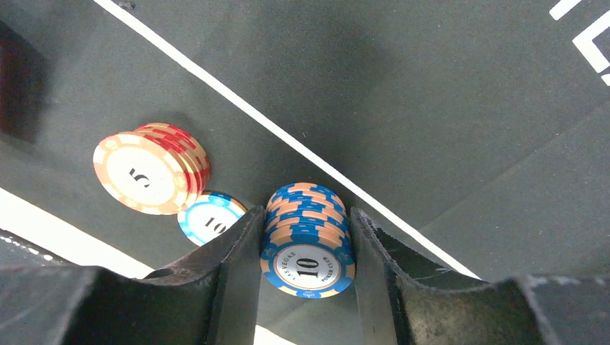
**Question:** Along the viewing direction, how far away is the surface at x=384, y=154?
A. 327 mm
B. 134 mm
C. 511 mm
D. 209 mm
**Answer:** B. 134 mm

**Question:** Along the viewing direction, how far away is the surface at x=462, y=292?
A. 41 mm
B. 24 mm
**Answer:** A. 41 mm

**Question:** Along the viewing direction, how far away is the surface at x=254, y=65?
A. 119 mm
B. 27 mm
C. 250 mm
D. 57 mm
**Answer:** A. 119 mm

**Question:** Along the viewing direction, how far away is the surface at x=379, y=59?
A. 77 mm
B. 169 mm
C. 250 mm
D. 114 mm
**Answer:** D. 114 mm

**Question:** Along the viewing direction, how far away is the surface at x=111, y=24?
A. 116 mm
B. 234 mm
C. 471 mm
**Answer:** A. 116 mm

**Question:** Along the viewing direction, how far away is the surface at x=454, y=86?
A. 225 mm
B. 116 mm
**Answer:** B. 116 mm

